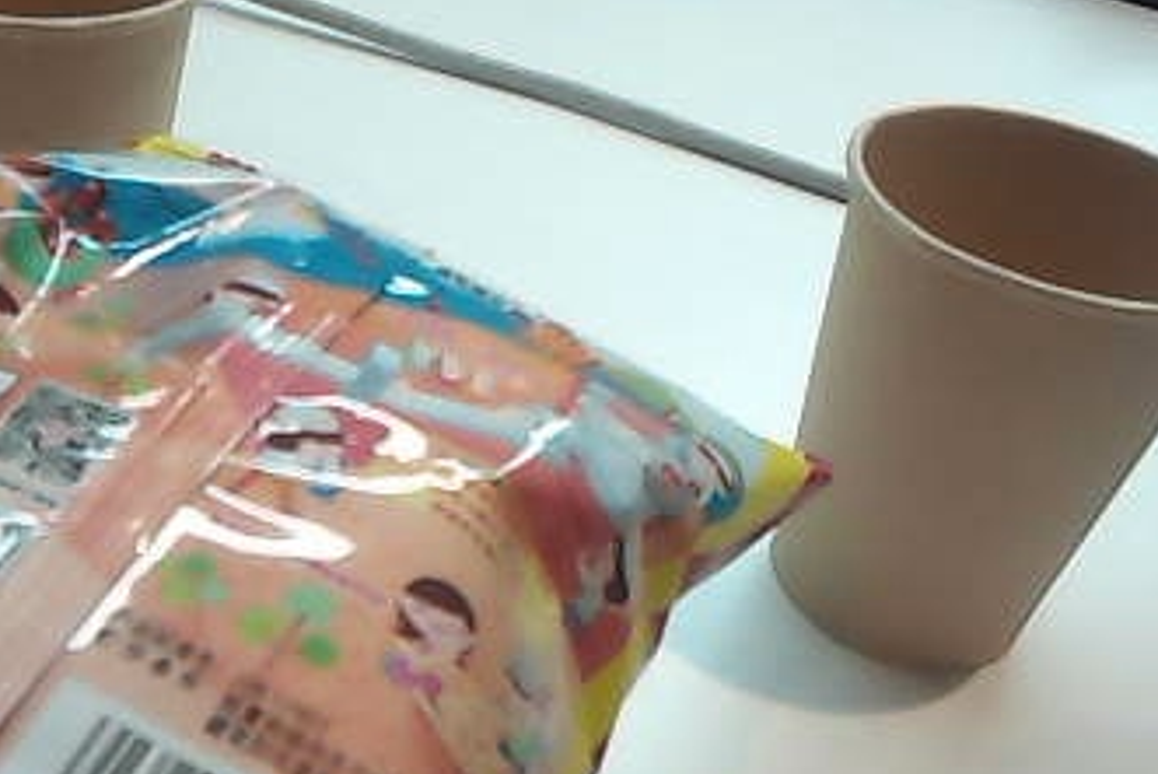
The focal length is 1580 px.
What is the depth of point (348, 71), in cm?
49.6
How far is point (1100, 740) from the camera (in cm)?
30.7
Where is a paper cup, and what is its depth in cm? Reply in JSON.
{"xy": [1037, 285], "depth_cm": 25.5}
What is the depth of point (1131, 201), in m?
0.310
